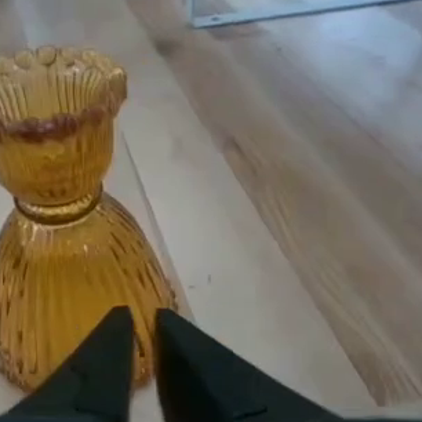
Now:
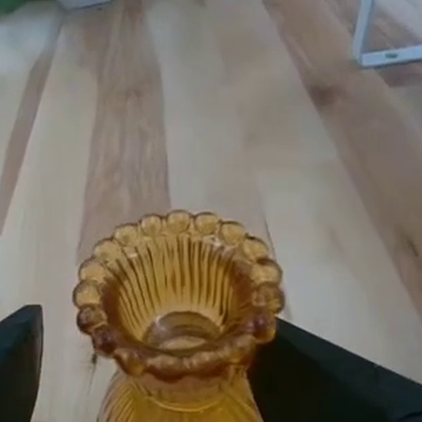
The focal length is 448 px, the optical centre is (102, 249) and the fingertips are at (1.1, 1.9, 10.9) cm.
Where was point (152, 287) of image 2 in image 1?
[23, 104]
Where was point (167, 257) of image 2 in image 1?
[37, 85]
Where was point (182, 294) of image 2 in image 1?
[48, 109]
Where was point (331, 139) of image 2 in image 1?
[173, 76]
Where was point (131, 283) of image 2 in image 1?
[5, 102]
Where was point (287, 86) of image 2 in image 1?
[136, 42]
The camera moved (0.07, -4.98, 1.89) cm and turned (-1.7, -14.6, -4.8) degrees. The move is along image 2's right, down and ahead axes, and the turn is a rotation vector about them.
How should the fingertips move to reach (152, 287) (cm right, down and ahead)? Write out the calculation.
Match in image 1: (23, 104)
Lens distortion: small
Without the rotation = (23, 104) rotated by (1.7, 14.6, 4.8) degrees = (151, 89)
Parallax in y = 89 - 287 = -198 px
Pixels from centre = 89 - 249 = -160 px
Depth = (focal length · move down - pixels from centre · move ahead) / parallax = (448 · (-4.98) - (-160) · 1.89) / (-198) = (-2231.04 - (-302.4)) / (-198) = -1928.64 / (-198) = 9.7 cm
Right of the camera = (x - centre x) · depth / focal length = (152 - 102) · 9.7 / 448 = 1.1 cm
Down from the camera = (y - centre y) · depth / focal length = (287 - 249) · 9.7 / 448 = 0.8 cm
From the fingertips = (right, down, depth) - fingertips = (1.1, 0.8, 9.7) - (1.1, 1.9, 10.9) = (0.0, -1.1, -1.2) cm
If I closed now, would that point be between the fingertips? maybe
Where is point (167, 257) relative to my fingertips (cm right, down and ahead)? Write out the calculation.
Match in image 1: (37, 85)
Lens distortion: small
Without the rotation = (37, 85) rotated by (1.7, 14.6, 4.8) degrees = (166, 70)
Parallax in y = 70 - 257 = -187 px
Pixels from centre = 70 - 249 = -179 px
Depth = (focal length · move down - pixels from centre · move ahead) / parallax = (448 · (-4.98) - (-179) · 1.89) / (-187) = (-2231.04 - (-338.31)) / (-187) = -1892.73 / (-187) = 10.1 cm
Right of the camera = (x - centre x) · depth / focal length = (167 - 102) · 10.1 / 448 = 1.5 cm
Down from the camera = (y - centre y) · depth / focal length = (257 - 249) · 10.1 / 448 = 0.2 cm
From the fingertips = (right, down, depth) - fingertips = (1.5, 0.2, 10.1) - (1.1, 1.9, 10.9) = (0.4, -1.7, -0.8) cm
If I closed now, would that point be between the fingertips? no
